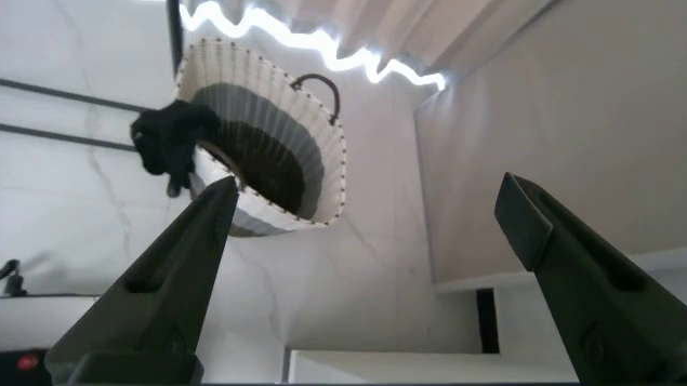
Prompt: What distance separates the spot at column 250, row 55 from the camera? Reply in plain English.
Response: I'd say 33.7 inches.

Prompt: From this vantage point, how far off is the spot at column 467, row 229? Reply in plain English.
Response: Its depth is about 49.4 inches.

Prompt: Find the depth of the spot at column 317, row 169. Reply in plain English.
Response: Looks like 40.0 inches.

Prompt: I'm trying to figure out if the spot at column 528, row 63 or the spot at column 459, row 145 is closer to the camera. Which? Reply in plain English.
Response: The spot at column 528, row 63 sits closer.

